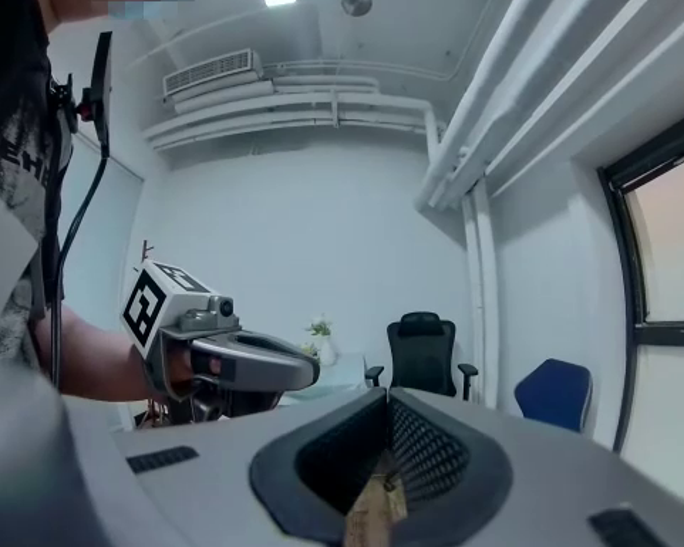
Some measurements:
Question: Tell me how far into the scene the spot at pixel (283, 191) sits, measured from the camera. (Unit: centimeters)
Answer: 197.3

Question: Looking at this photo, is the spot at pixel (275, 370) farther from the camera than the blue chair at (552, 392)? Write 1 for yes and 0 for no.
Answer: 0

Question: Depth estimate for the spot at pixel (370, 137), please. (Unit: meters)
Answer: 1.982

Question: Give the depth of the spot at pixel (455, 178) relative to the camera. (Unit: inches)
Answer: 52.3

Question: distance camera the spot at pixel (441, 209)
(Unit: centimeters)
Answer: 177.6

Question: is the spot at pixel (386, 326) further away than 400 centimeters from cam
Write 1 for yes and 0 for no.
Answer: 0

